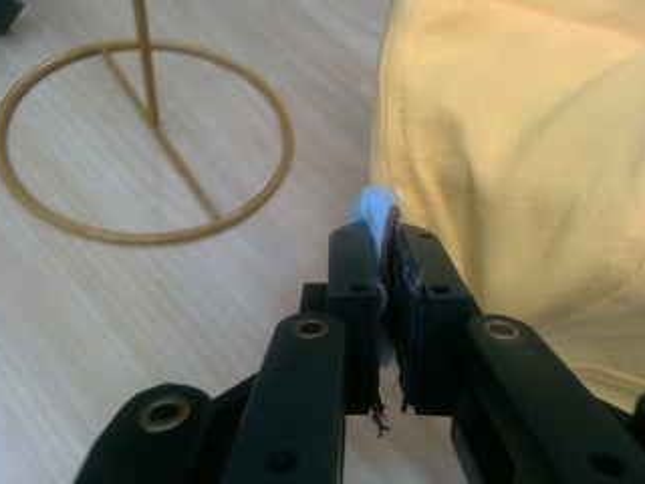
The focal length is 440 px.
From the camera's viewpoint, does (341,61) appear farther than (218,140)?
Yes

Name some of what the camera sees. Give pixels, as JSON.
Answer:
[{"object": "yellow cap", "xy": [563, 182]}]

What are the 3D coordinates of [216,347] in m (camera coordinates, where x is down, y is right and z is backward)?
(0.048, -0.048, -0.201)

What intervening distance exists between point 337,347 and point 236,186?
0.642ft

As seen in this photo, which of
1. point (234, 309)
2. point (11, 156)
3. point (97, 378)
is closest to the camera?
point (97, 378)

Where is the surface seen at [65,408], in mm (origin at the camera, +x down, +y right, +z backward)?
(67, -103, -177)

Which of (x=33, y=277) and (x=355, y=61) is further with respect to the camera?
(x=355, y=61)

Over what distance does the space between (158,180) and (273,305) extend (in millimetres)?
96

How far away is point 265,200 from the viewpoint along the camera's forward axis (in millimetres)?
249

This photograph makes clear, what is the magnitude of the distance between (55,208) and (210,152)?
8.6 cm

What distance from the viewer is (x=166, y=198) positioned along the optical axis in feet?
0.778

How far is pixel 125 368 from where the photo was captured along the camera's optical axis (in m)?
0.190

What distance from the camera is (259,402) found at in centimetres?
5.6

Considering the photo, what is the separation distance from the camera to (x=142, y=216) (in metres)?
0.229

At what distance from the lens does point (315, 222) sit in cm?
24.9

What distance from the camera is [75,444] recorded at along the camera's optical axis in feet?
0.562

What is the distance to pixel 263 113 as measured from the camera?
11.24 inches

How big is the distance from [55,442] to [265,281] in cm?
10.7
